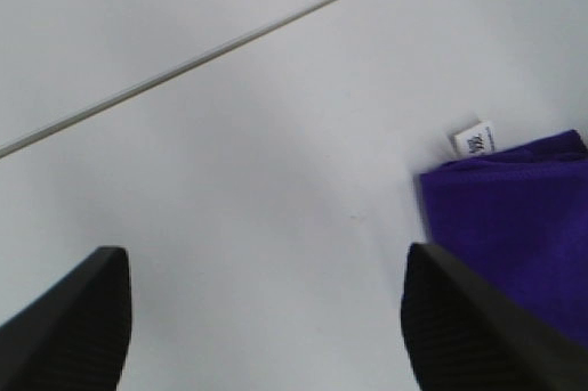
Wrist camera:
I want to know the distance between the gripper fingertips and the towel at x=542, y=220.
26.9 cm
